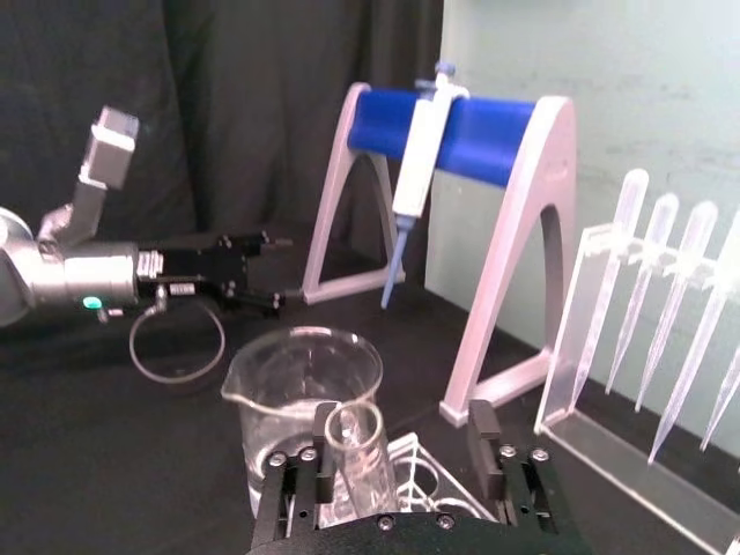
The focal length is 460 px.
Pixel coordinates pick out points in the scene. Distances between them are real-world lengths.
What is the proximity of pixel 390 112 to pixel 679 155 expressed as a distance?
16.86 inches

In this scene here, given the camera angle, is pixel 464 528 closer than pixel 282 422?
Yes

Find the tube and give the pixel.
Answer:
[361,457]

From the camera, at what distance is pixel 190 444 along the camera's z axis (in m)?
0.38

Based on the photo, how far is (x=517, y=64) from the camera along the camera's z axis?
0.80 metres

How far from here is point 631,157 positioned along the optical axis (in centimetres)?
67.8

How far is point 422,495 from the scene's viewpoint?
12.82 inches

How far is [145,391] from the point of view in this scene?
17.29 inches

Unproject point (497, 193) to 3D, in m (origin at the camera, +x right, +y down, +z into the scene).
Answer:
(0.252, -0.166, 0.893)

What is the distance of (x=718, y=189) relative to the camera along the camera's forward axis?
59.9 cm

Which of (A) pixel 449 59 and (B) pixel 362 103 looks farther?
(A) pixel 449 59

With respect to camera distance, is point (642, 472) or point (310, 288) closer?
point (642, 472)

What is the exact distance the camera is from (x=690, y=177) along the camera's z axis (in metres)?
0.62

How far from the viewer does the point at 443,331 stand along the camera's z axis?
56.7cm

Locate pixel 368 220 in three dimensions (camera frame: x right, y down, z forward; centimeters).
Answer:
(-0.2, -12.8, 100.3)

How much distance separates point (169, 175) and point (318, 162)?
28.4 centimetres

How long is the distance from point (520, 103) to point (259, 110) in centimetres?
58.4

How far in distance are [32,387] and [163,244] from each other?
0.40 m
